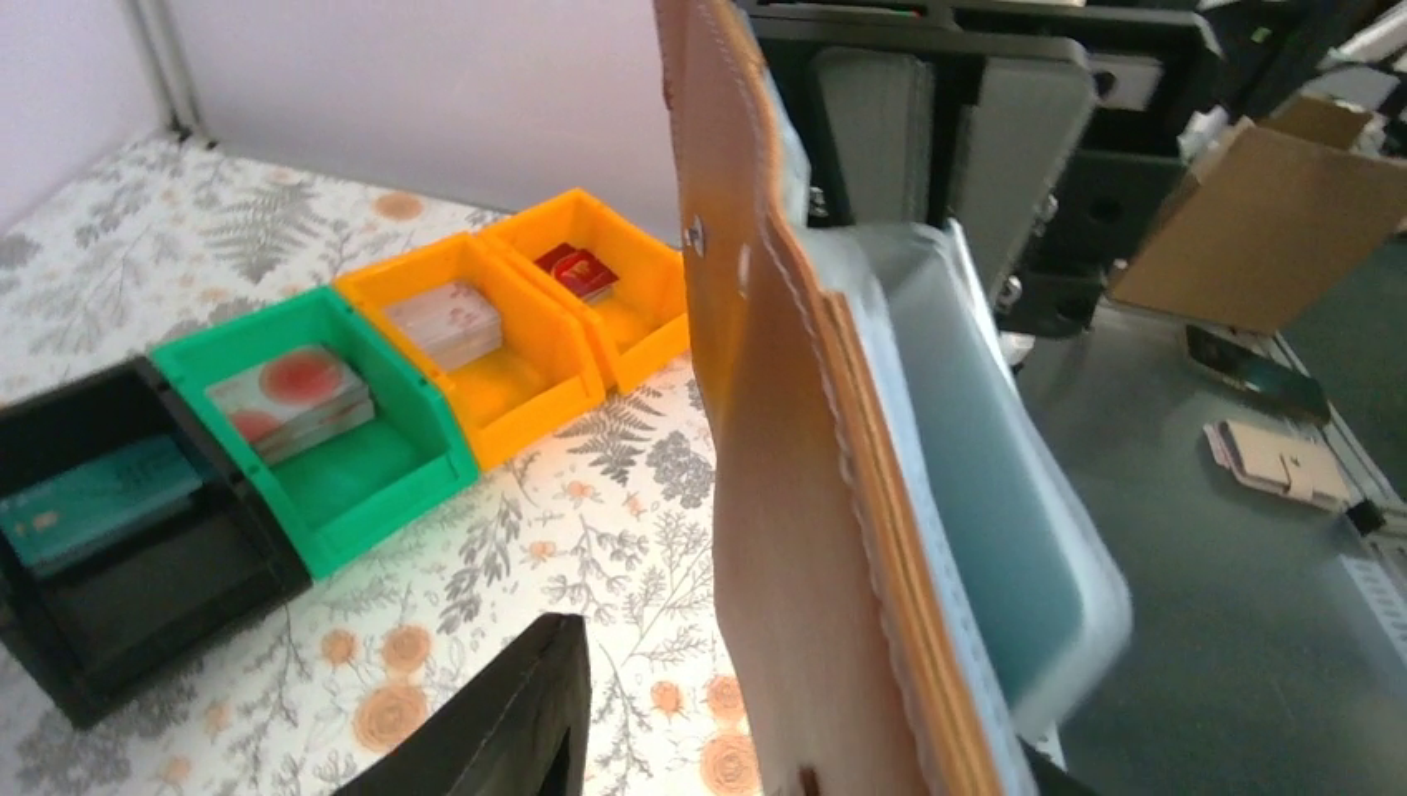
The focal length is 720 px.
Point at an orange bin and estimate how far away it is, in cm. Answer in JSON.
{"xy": [510, 418], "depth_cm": 51.4}
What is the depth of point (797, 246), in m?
0.073
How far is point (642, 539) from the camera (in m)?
0.527
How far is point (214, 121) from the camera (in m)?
0.773
